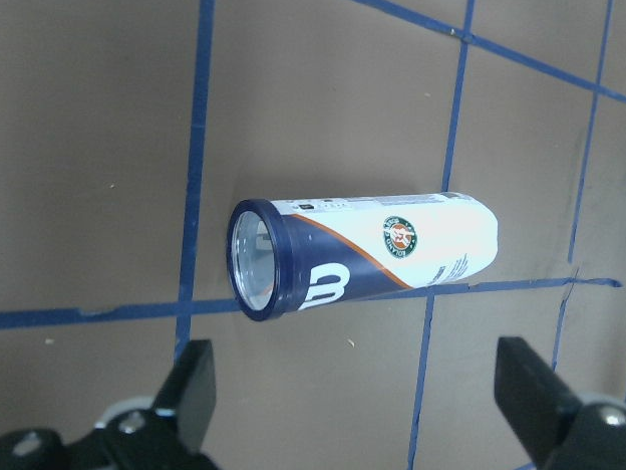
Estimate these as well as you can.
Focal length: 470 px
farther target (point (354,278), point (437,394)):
point (437,394)
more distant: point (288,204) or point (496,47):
point (496,47)
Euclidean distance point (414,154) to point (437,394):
245 mm
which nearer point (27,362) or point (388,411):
point (27,362)
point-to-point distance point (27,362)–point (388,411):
306 mm
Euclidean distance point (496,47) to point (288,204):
295 mm
